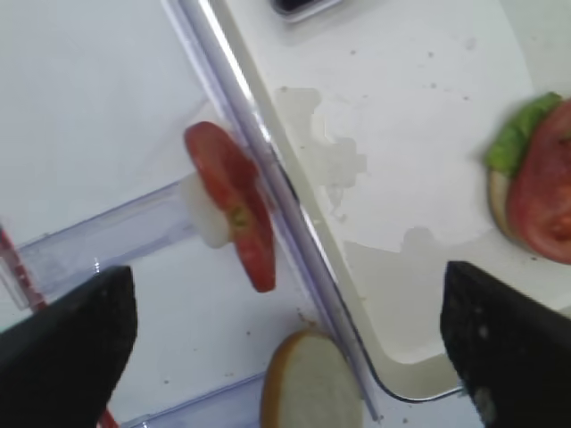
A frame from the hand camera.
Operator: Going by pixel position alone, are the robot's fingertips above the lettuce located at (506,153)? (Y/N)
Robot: N
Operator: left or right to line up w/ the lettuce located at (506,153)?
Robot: right
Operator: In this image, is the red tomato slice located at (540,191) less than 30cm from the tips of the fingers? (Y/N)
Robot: Y
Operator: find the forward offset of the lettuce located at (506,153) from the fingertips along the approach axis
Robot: 13cm
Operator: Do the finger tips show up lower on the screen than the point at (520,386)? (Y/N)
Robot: N
